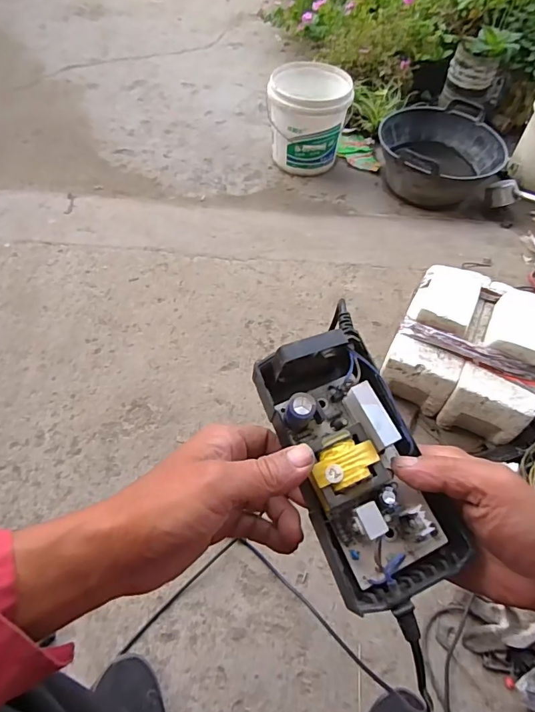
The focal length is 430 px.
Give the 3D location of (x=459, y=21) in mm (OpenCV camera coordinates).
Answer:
(659, -1152, 1464)

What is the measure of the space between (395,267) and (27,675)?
1.055 m

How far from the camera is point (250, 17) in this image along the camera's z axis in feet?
6.367

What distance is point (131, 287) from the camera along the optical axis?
0.996 m

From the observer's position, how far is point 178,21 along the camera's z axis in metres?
1.916

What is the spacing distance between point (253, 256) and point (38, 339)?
0.538m

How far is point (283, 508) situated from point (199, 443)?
0.083 meters

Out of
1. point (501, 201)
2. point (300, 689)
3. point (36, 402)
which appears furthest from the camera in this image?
point (501, 201)

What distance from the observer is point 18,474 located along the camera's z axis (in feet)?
2.374

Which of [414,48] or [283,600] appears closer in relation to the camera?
[283,600]

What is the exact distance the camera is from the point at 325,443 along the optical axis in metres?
0.272

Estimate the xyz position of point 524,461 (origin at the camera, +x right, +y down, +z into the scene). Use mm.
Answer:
(434, 178, 732)

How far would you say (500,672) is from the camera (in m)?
0.601

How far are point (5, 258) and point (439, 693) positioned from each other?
3.887 ft

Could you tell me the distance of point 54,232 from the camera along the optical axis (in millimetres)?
1086

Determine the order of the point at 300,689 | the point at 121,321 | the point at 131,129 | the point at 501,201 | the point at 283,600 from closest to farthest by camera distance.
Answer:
the point at 300,689, the point at 283,600, the point at 121,321, the point at 501,201, the point at 131,129

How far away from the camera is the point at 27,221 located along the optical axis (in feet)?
3.643

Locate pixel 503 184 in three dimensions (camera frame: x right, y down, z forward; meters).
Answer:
(0.677, -0.494, 1.231)

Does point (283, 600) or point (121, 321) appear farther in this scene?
point (121, 321)

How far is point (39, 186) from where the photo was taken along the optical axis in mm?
1266

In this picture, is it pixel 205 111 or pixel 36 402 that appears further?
pixel 205 111

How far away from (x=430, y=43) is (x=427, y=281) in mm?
1211

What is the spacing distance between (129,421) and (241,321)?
32.3 centimetres
